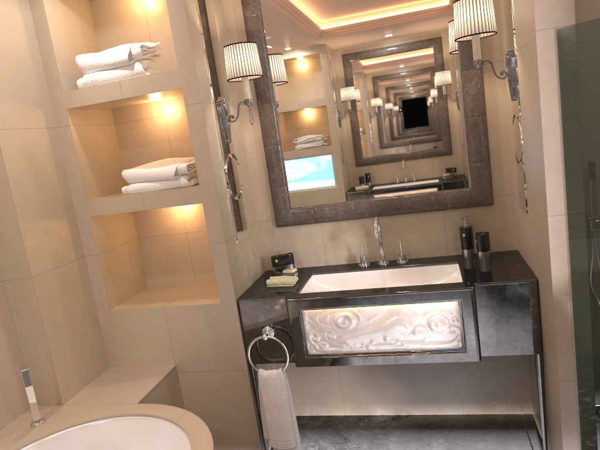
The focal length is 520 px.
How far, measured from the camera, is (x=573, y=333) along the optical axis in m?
1.90

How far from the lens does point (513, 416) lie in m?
2.68

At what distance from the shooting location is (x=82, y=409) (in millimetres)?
2277

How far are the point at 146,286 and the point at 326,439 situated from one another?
1304 millimetres

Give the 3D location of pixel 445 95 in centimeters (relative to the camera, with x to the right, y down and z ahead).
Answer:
(70, -63, 252)

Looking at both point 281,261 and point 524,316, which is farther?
point 281,261

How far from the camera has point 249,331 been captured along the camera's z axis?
2.48 m

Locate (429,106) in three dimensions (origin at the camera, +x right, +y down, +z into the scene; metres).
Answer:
(0.64, -0.58, 2.55)

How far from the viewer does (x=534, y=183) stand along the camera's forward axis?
2.03 meters

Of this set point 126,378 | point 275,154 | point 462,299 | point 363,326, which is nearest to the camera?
point 462,299

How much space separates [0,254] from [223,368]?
1.13m

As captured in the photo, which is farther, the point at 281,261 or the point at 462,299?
the point at 281,261

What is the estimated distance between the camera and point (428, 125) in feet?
8.42

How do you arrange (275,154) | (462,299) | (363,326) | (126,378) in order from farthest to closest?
(275,154)
(126,378)
(363,326)
(462,299)

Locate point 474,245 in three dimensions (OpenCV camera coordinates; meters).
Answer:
(0.89, 0.11, 2.65)

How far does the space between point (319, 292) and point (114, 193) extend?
48.8 inches

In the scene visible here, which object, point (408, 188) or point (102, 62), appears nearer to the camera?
point (102, 62)

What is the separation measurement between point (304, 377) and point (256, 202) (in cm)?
102

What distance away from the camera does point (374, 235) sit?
98.6 inches

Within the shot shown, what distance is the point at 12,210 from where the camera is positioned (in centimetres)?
221

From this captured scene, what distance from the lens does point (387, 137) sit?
8.60 ft

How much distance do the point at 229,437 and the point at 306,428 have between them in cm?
45

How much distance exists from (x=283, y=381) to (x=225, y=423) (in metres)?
0.46
